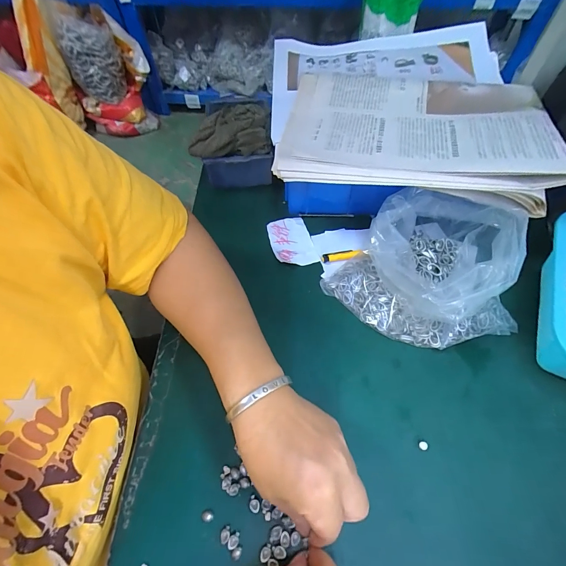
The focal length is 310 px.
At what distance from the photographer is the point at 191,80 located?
2.128 meters

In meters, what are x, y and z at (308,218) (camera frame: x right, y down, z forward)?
(0.035, -0.088, 0.417)

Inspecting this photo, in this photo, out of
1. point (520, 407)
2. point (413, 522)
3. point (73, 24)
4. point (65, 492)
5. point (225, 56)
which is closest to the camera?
point (65, 492)

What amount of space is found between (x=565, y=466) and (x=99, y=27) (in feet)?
8.374

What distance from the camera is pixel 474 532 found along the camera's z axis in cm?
24.3

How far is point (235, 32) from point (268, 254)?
2476mm

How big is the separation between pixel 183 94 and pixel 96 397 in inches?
92.91

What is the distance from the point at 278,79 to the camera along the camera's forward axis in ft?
1.443

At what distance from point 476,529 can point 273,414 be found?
193mm

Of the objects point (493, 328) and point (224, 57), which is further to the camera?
point (224, 57)

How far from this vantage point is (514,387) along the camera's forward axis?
11.82 inches

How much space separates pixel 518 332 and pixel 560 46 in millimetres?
318

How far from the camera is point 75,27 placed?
5.382ft

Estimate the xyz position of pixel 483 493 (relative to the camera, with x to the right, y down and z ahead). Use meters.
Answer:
(0.168, 0.176, 0.256)

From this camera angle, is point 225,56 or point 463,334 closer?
point 463,334

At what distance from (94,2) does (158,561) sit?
2.605m

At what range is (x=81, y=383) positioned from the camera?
199 millimetres

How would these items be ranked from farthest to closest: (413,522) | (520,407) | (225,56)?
(225,56), (520,407), (413,522)

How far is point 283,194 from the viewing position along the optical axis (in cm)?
43.7

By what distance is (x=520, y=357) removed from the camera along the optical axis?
0.318m

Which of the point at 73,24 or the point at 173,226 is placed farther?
the point at 73,24

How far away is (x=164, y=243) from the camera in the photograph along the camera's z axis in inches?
10.06

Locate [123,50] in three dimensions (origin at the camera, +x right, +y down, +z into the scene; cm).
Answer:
(-98.2, -143.1, 188.4)
